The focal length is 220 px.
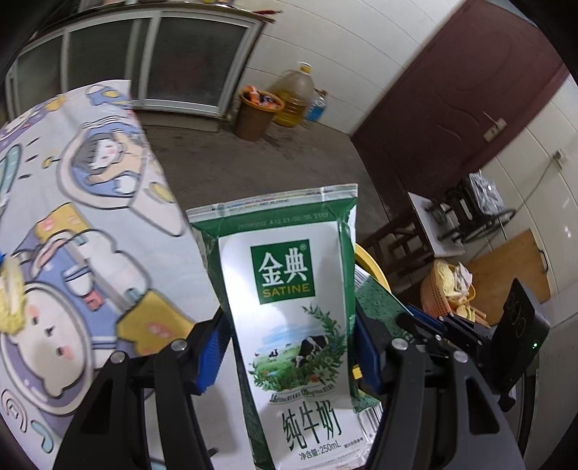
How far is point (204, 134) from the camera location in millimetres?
1102

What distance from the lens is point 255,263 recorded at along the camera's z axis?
89 millimetres

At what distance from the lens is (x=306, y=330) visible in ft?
0.299

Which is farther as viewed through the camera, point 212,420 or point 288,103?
point 288,103

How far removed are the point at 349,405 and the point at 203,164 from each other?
112.9 cm

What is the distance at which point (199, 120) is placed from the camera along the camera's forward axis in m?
1.048

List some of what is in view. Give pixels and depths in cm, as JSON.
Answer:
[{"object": "brown bucket", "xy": [257, 116], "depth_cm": 108.3}, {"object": "yellow bin", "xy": [372, 266], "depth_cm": 43.4}, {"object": "oil jug", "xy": [294, 96], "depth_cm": 130.3}]

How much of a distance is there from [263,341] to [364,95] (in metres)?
2.056

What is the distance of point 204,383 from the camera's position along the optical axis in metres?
0.067

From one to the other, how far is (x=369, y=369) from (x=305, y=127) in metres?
1.856

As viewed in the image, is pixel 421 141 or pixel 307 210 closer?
pixel 307 210

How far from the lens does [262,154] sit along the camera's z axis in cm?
121.9

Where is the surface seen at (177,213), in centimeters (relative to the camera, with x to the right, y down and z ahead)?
(-15.5, -4.6, 28.0)

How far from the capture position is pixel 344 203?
96 millimetres

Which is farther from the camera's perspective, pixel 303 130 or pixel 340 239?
pixel 303 130

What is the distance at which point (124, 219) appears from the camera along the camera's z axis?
214 mm

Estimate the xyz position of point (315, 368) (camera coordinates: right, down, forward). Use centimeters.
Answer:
(1.2, 5.6, 9.0)

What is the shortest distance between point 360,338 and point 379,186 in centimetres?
171.3
